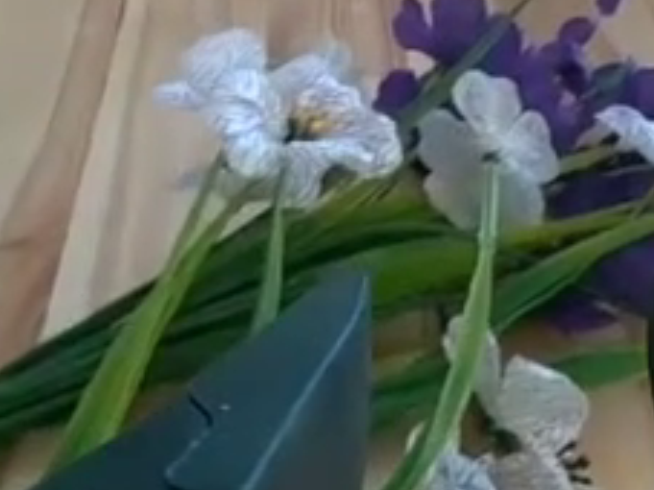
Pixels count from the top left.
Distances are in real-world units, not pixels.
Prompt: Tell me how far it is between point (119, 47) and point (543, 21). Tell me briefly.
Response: Roughly 13.7 centimeters in a straight line.

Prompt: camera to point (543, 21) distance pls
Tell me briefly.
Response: 30.6 centimeters, roughly.

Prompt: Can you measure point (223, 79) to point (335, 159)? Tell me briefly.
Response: roughly 2.6 centimeters

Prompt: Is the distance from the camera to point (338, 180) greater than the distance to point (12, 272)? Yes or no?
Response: No

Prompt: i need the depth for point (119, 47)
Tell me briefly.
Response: Looks like 28.4 centimeters.

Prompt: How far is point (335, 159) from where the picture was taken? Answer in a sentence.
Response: Its depth is about 17.2 centimeters.

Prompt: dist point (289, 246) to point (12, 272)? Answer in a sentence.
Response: They're about 7.0 centimeters apart.

